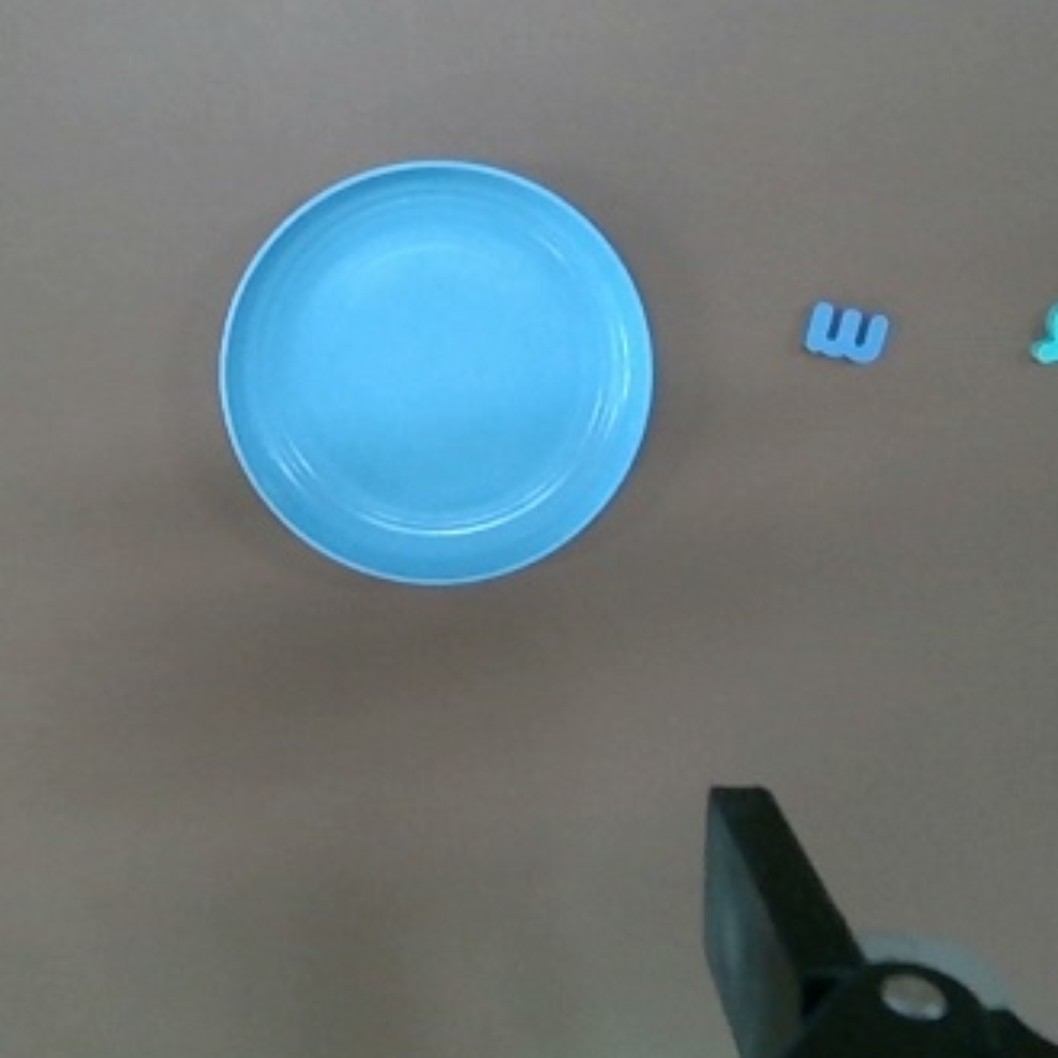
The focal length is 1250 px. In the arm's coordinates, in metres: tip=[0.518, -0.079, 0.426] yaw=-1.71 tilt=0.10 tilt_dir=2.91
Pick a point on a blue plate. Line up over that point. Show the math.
Blue plate: pixel (438, 371)
Spot straight below the gripper: (408, 310)
Gap right in the picture: about 0.013 m
Gap up in the picture: about -0.029 m
Picture right, in the arm's axes = (cos(yaw), sin(yaw)) = (cos(-1.71), sin(-1.71)) = (-0.139, -0.990)
Picture up, in the arm's axes = (-sin(yaw), cos(yaw)) = (0.990, -0.139)
Move = gap right * picture right + gap up * picture up = 0.013 * (-0.139, -0.990) + (-0.029) * (0.990, -0.139) = (-0.031, -0.009) m
New position = tip + move = (0.518, -0.079) + (-0.031, -0.009) = (0.487, -0.088) m
Length of the move = sqrt((-0.031)^2 + (-0.009)^2) = 0.032 m
Lined up already (within 0.02 m)? 0.032 >= 0.02, so no
